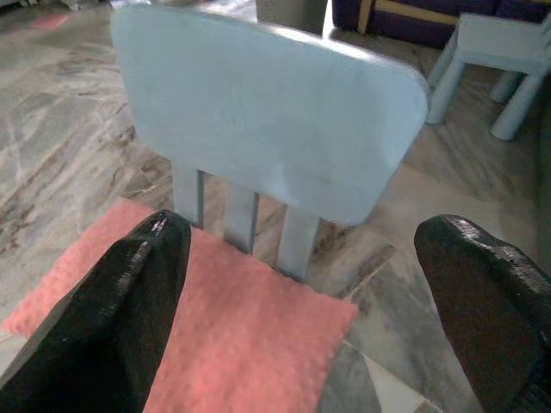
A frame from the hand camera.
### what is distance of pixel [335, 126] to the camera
Looks like 13.6 in.

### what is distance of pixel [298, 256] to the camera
Looks like 18.9 in.

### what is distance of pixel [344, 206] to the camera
Looks like 15.5 in.

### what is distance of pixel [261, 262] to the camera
Looks like 19.5 in.

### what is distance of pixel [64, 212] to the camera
Looks like 39.6 in.

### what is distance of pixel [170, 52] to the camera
Looks like 15.0 in.

